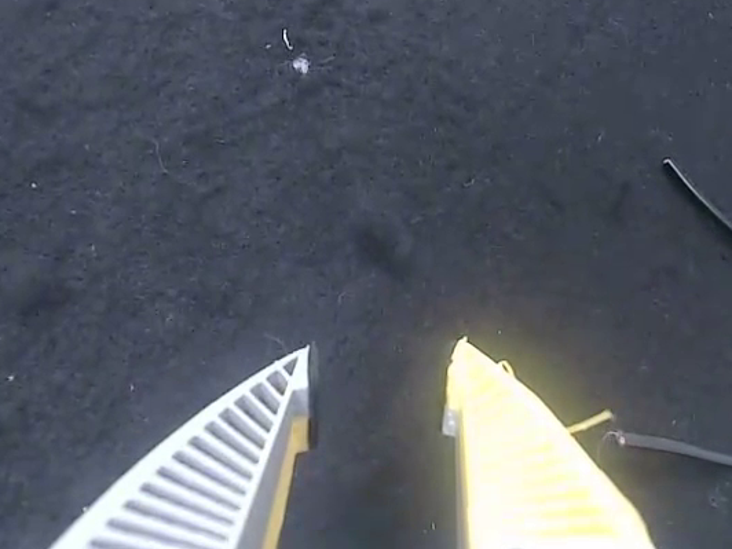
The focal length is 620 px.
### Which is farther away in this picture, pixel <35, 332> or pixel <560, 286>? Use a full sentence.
Between pixel <35, 332> and pixel <560, 286>, the one lying at greater depth is pixel <560, 286>.

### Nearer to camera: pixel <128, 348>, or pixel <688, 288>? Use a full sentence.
The nearer to the camera, of pixel <128, 348> and pixel <688, 288>, is pixel <128, 348>.

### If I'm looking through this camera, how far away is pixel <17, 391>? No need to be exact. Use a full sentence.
The range from the camera to pixel <17, 391> is 16 centimeters.

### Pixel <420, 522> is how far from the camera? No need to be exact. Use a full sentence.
By my estimate, pixel <420, 522> is 16 centimeters from the camera.

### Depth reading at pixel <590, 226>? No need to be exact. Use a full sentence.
The camera is separated from pixel <590, 226> by 21 centimeters.

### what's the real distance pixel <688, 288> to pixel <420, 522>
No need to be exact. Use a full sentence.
The real-world distance between pixel <688, 288> and pixel <420, 522> is approximately 12 centimeters.

